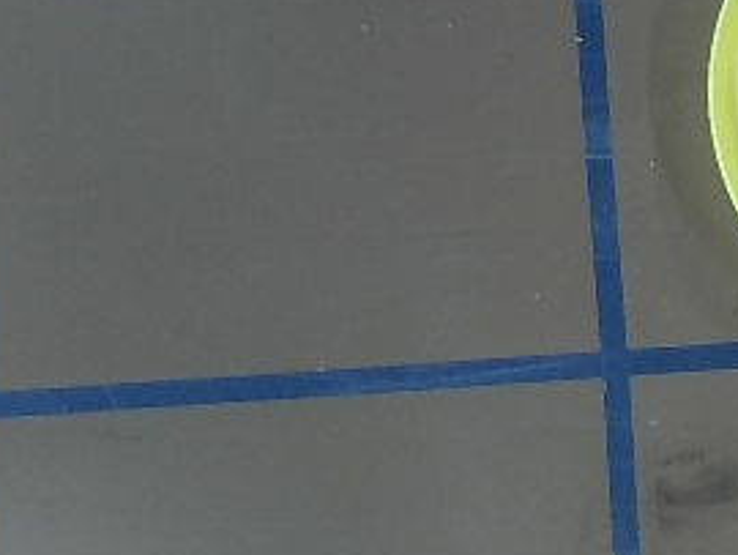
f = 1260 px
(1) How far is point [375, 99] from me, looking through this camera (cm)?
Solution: 47.3 cm.
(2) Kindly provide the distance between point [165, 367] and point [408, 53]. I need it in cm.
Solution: 14.7 cm.
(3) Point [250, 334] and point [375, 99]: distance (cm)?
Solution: 9.8 cm.
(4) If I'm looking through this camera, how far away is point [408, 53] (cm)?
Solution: 47.2 cm.
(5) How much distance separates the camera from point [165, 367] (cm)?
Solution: 48.3 cm.
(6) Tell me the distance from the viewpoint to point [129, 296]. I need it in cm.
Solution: 48.6 cm.
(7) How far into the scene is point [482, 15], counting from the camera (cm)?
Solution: 46.8 cm.
